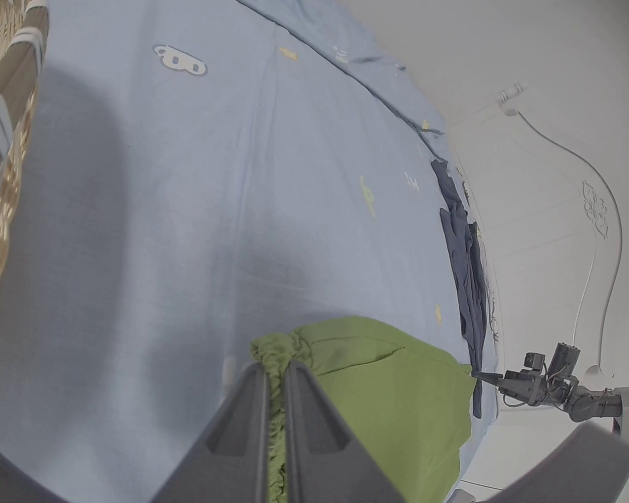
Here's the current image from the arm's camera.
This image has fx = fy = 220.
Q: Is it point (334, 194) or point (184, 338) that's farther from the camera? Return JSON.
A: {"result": "point (334, 194)"}
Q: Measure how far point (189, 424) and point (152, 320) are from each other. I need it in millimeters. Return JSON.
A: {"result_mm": 57}
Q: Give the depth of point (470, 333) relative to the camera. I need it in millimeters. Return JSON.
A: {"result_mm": 435}
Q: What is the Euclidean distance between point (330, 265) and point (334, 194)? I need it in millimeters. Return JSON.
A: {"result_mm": 74}
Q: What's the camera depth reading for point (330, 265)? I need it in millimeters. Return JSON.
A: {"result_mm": 184}
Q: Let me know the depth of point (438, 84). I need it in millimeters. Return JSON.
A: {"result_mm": 1170}
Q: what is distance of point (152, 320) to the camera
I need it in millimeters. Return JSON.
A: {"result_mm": 87}
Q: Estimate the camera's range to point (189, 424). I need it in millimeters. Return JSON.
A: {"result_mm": 83}
